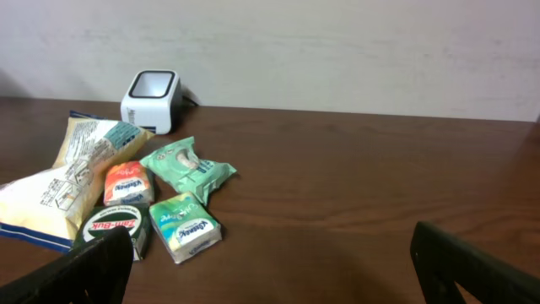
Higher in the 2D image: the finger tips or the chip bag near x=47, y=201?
the chip bag near x=47, y=201

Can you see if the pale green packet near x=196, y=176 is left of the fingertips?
yes

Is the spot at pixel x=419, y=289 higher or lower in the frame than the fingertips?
lower

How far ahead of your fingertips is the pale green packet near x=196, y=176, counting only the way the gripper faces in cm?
22.2 centimetres

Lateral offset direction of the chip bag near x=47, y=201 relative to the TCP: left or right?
left

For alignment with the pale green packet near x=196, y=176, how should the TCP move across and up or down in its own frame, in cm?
9.0 centimetres left / 9.7 centimetres down

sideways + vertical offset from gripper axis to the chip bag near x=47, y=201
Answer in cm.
23.1 centimetres left / 9.5 centimetres down

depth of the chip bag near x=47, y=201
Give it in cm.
28.3 centimetres

